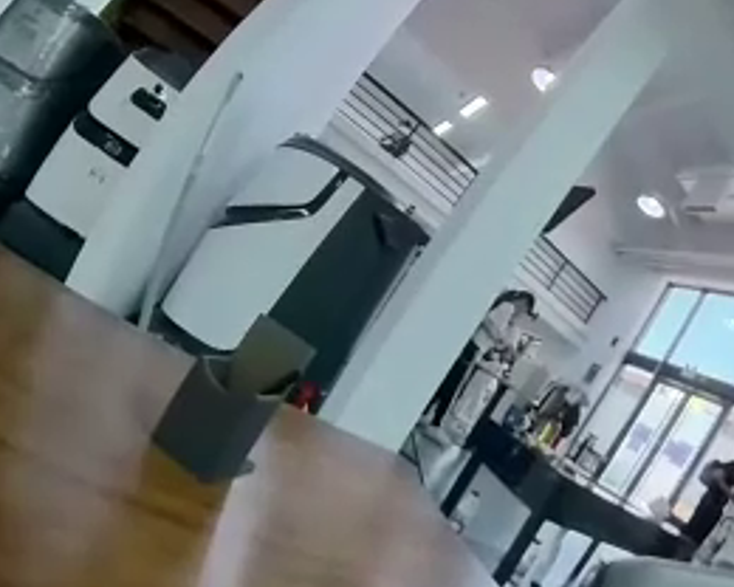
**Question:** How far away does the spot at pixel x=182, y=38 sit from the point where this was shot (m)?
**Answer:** Approximately 2.629m.

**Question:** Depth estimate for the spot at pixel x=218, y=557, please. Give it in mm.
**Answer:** Close to 315mm.

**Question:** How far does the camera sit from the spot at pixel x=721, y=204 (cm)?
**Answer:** 471.7cm from the camera.

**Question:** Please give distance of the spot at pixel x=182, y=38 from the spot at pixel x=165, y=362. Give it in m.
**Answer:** About 2.745m.

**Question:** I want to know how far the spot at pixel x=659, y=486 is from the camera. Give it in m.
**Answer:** Looks like 4.883m.

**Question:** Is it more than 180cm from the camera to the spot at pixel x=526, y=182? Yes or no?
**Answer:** no

